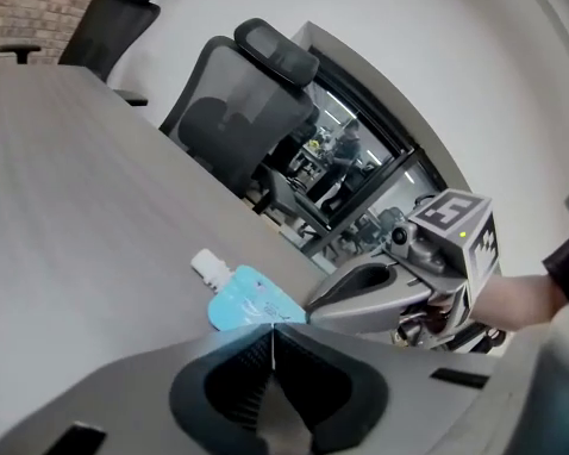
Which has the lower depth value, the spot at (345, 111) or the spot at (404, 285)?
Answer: the spot at (404, 285)
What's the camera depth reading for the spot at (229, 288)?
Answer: 4.7 inches
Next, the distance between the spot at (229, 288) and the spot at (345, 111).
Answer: 50.7 inches
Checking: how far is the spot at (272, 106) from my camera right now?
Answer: 25.0 inches
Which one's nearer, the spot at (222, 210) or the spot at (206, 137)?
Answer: the spot at (222, 210)
